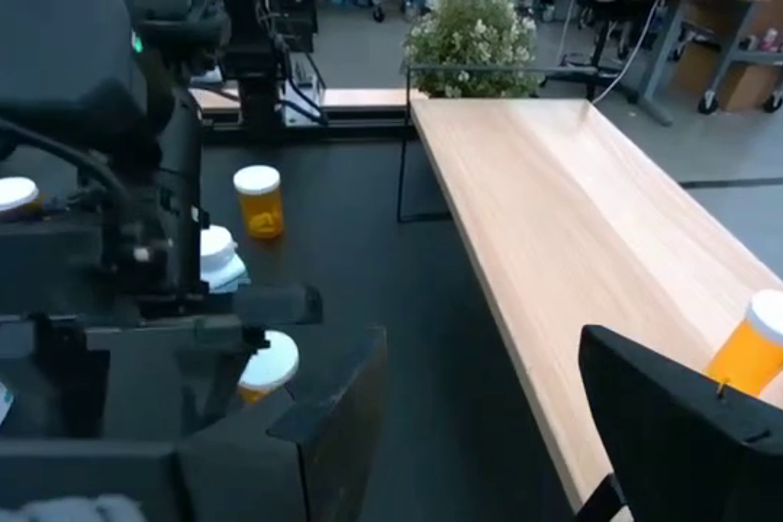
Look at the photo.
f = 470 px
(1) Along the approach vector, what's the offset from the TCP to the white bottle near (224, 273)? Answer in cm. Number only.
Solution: 25.5
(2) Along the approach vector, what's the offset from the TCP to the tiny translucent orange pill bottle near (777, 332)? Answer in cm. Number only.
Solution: 6.3
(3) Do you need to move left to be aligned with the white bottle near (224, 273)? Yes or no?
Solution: yes
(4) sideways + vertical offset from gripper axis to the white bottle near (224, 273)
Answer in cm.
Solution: 18.3 to the left, then 8.5 down
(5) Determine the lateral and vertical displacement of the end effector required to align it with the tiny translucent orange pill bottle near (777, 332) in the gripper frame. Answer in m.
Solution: 0.121 to the right, then 0.033 down
